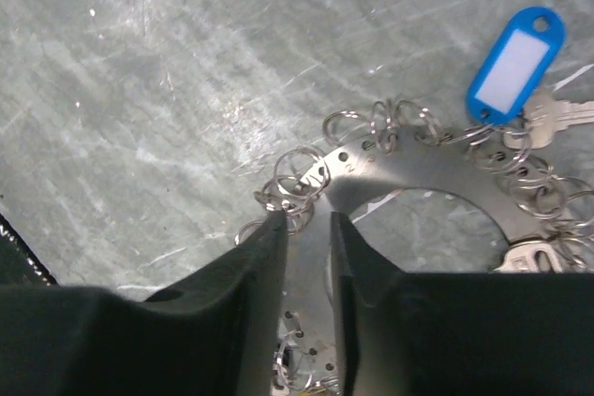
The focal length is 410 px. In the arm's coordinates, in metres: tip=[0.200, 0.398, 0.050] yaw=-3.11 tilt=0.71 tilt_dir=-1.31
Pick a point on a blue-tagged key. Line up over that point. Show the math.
Blue-tagged key: pixel (528, 44)
Where the gripper would land: (329, 194)
Error right in the image: about 0.079 m
Error up in the image: about 0.065 m
Image right, in the arm's axes = (cos(yaw), sin(yaw)) = (cos(-3.11), sin(-3.11)) = (-1.000, -0.032)
Image up, in the arm's axes = (-sin(yaw), cos(yaw)) = (0.032, -1.000)
Move = error right * image right + error up * image up = 0.079 * (-1.000, -0.032) + 0.065 * (0.032, -1.000) = (-0.077, -0.068) m
New position = tip + move = (0.200, 0.398) + (-0.077, -0.068) = (0.123, 0.330) m
Distance to move = sqrt((-0.077)^2 + (-0.068)^2) = 0.103 m
Lined up already (within 0.02 m)? 0.103 >= 0.02, so no
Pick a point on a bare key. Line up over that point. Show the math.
Bare key: pixel (550, 114)
Where the gripper would land: (329, 194)
Error right in the image: about 0.090 m
Error up in the image: about 0.037 m
Image right, in the arm's axes = (cos(yaw), sin(yaw)) = (cos(-3.11), sin(-3.11)) = (-1.000, -0.032)
Image up, in the arm's axes = (-sin(yaw), cos(yaw)) = (0.032, -1.000)
Move = error right * image right + error up * image up = 0.090 * (-1.000, -0.032) + 0.037 * (0.032, -1.000) = (-0.089, -0.040) m
New position = tip + move = (0.200, 0.398) + (-0.089, -0.040) = (0.111, 0.358) m
Distance to move = sqrt((-0.089)^2 + (-0.040)^2) = 0.098 m
Lined up already (within 0.02 m)? 0.098 >= 0.02, so no
